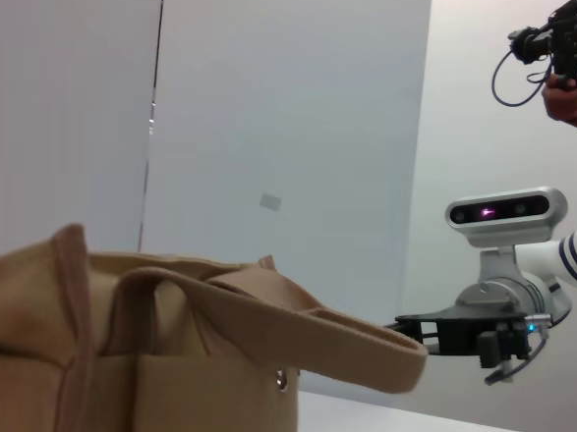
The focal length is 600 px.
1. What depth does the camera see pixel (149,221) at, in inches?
37.3 inches
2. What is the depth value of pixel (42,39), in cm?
71.9 centimeters
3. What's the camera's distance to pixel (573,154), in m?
2.258 meters
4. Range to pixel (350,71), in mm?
873 millimeters
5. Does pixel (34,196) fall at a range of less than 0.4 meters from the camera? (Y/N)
N
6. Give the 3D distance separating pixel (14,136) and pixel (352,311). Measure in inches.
19.5 inches
